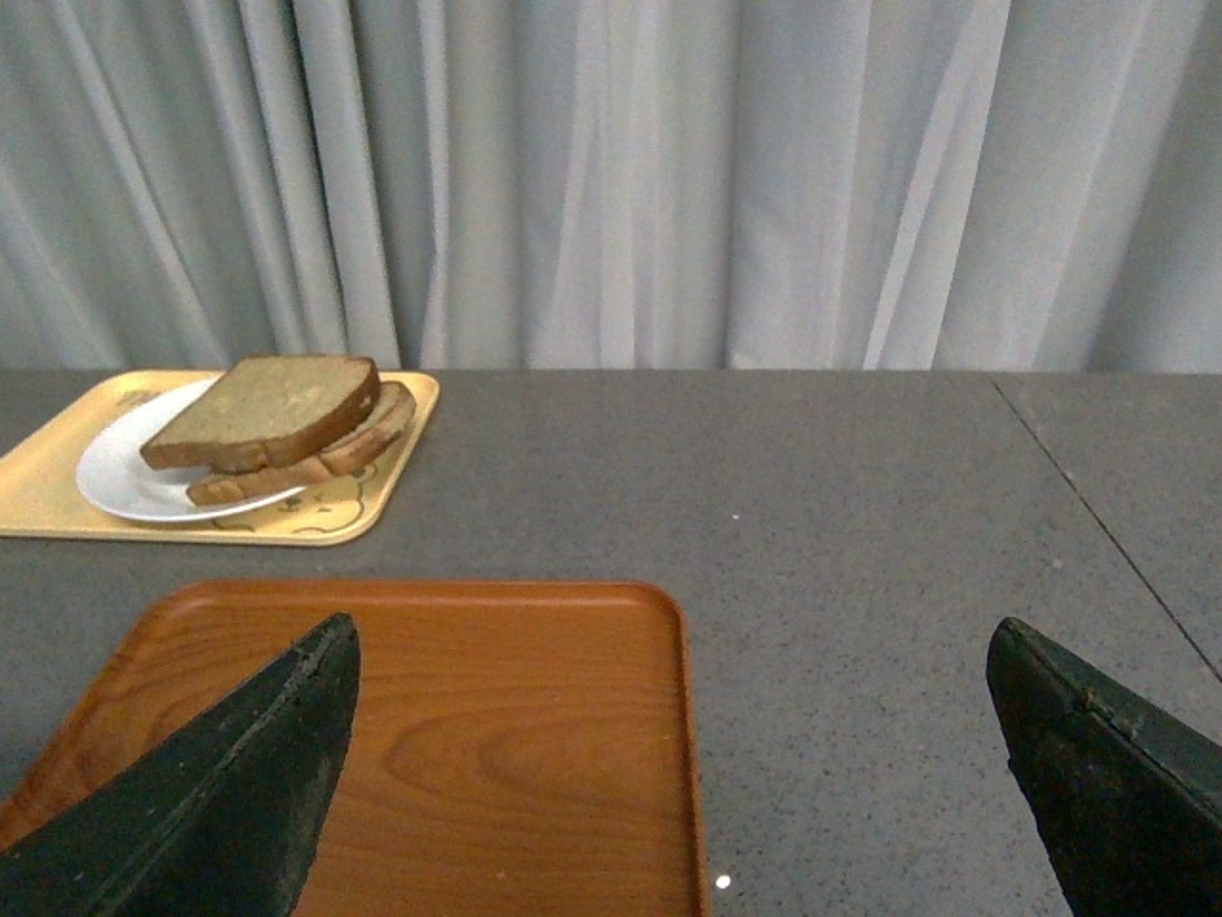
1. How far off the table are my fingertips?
243 mm
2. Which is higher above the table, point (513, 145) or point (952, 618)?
Point (513, 145)
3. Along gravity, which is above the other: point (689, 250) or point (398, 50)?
Point (398, 50)
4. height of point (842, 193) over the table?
168 mm
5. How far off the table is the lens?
318 mm
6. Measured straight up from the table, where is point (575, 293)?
79 mm
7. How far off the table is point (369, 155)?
191 mm
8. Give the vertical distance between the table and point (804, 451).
0 mm
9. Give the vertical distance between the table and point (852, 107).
228 mm
